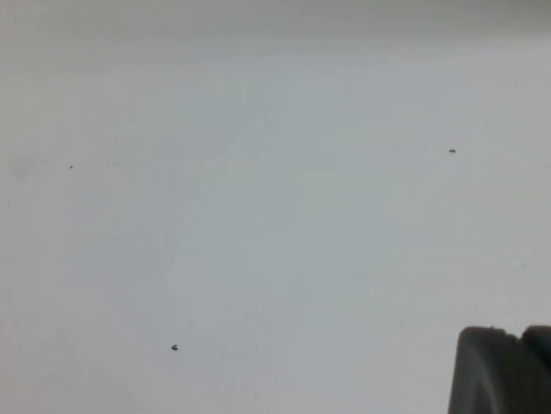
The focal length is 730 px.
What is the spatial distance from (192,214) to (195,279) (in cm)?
2.4

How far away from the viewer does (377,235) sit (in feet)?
0.704

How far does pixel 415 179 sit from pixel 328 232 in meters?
0.032

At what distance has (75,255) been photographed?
0.225 m

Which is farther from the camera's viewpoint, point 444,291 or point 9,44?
point 9,44

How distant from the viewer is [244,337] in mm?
202

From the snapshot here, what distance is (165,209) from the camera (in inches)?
9.08

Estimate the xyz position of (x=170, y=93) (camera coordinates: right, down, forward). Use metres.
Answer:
(-0.037, -0.040, 0.260)

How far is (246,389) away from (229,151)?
83 mm

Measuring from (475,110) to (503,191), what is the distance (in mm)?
33

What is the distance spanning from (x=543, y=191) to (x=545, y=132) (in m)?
0.023

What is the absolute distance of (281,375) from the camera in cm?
19.4

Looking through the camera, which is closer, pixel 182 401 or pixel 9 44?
pixel 182 401

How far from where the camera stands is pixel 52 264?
0.737ft

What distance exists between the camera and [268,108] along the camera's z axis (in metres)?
0.250

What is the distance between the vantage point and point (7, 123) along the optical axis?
0.859 ft

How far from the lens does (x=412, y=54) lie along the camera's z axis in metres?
0.255

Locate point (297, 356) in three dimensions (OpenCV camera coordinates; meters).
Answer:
(0.006, 0.040, 0.196)

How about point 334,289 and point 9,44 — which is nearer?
point 334,289

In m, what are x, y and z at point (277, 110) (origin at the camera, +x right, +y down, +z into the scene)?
(0.001, -0.033, 0.249)

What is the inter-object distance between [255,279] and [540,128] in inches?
3.90
